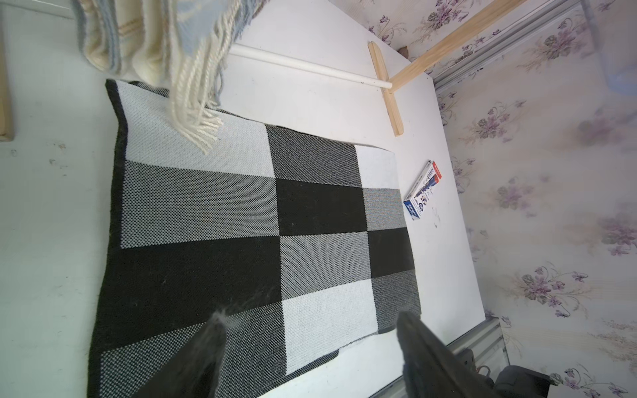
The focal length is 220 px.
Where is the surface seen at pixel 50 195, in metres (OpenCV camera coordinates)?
(-0.217, -0.001, 0.182)

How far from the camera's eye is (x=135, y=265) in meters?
0.196

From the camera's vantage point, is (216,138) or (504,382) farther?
(504,382)

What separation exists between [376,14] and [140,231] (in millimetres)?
660

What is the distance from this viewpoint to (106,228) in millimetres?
198

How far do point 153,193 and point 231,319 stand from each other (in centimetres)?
14.2

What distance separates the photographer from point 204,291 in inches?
8.78

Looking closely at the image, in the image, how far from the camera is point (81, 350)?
0.175 meters

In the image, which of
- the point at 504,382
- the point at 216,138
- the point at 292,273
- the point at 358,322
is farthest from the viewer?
the point at 504,382

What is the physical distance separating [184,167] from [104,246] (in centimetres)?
9.4

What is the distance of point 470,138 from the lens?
73.6cm

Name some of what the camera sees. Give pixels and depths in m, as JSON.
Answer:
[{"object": "scarf", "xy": [241, 224], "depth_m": 0.260}]

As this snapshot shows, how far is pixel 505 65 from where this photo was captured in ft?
2.188

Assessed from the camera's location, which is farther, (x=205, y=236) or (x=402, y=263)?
(x=402, y=263)

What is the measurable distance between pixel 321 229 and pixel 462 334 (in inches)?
18.13

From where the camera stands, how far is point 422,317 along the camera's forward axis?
17.19 inches

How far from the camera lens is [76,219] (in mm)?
188

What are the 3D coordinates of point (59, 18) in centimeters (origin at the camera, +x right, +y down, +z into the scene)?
(-24.1, -15.8, 21.0)
